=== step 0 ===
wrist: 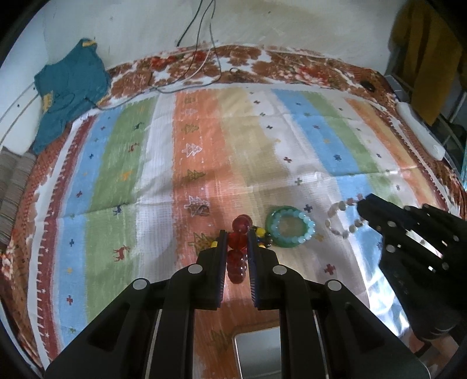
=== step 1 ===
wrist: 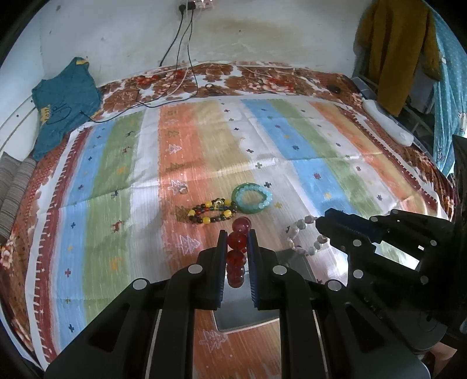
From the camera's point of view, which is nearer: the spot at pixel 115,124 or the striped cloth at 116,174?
striped cloth at 116,174
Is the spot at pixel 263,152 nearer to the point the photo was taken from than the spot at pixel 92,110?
Yes
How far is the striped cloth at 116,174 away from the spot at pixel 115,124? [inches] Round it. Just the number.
11
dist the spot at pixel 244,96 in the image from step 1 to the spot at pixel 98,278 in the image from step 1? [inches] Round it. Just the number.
31
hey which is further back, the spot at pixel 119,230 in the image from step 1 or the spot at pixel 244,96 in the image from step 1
spot at pixel 244,96 in the image from step 1
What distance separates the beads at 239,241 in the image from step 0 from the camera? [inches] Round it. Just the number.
5
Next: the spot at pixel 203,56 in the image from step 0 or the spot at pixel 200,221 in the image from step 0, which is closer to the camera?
spot at pixel 200,221 in the image from step 0
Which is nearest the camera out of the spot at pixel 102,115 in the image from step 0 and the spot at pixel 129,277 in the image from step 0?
spot at pixel 129,277 in the image from step 0
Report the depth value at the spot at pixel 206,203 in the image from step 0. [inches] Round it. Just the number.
12
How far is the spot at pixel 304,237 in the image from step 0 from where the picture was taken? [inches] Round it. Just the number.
10
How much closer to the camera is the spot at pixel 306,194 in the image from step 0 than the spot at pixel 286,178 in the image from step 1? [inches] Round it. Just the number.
3
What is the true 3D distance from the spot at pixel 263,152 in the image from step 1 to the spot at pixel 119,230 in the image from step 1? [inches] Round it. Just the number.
15
